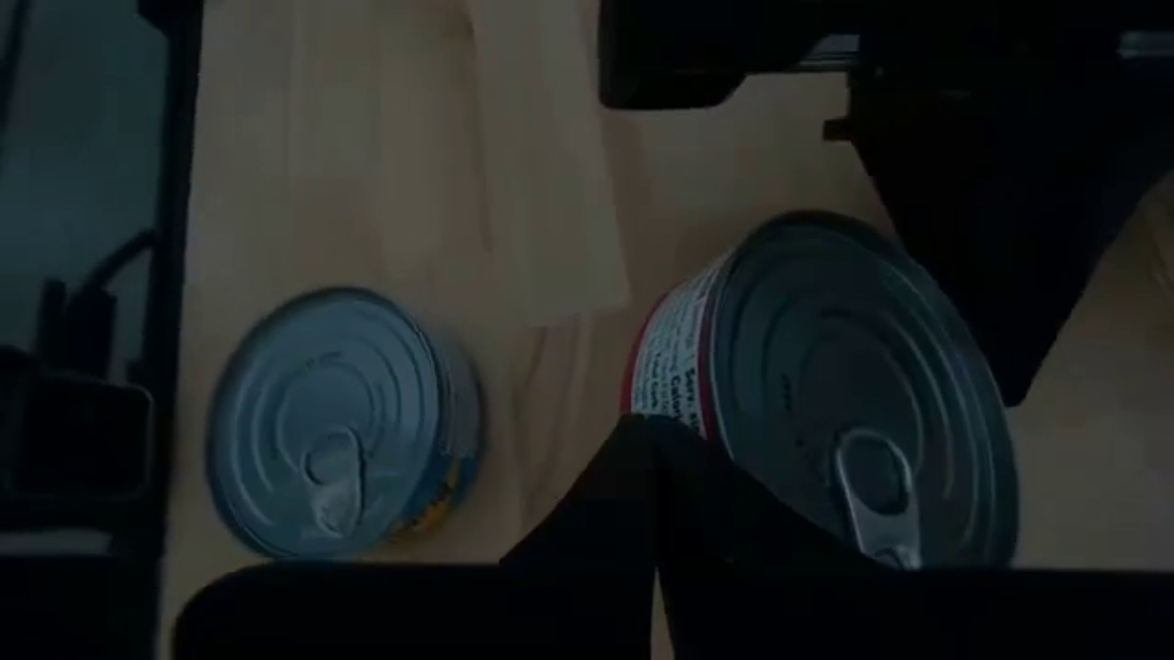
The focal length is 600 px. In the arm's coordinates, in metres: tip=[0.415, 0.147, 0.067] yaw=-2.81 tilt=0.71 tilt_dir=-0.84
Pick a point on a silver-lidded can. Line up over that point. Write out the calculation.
Silver-lidded can: at (343, 420)
Where the gripper would land: (709, 463)
Error right in the picture ≈ -0.108 m
Error up in the picture ≈ 0.013 m
Picture right, in the arm's axes = (cos(yaw), sin(yaw)) = (cos(-2.81), sin(-2.81)) = (-0.946, -0.326)
Picture up, in the arm's axes = (-sin(yaw), cos(yaw)) = (0.326, -0.946)
Move = error right * picture right + error up * picture up = -0.108 * (-0.946, -0.326) + 0.013 * (0.326, -0.946) = (0.106, 0.023) m
Target = tip + move = (0.415, 0.147) + (0.106, 0.023) = (0.521, 0.170) m
Distance to move = sqrt(0.106^2 + 0.023^2) = 0.108 m
Lined up already (within 0.02 m)? 0.108 >= 0.02, so no
